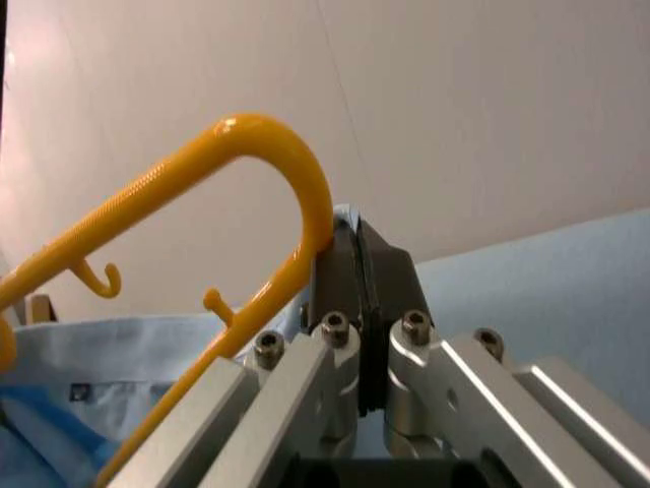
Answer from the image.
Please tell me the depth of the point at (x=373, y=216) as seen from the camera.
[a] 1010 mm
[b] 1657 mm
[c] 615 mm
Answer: c
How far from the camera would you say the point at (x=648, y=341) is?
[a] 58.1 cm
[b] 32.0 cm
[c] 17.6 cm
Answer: b
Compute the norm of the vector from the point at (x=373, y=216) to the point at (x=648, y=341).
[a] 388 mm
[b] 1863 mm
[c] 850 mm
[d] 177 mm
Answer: a
